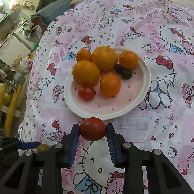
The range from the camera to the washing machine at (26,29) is 1670 millimeters.
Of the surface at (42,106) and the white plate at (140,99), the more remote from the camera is the surface at (42,106).
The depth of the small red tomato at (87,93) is 214 millimeters.
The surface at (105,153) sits 164 millimeters from the camera.
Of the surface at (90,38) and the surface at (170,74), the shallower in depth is the surface at (170,74).
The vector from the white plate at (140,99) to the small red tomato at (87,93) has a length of 108 millimeters.
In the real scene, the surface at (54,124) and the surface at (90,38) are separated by 305 millimeters, point to point.
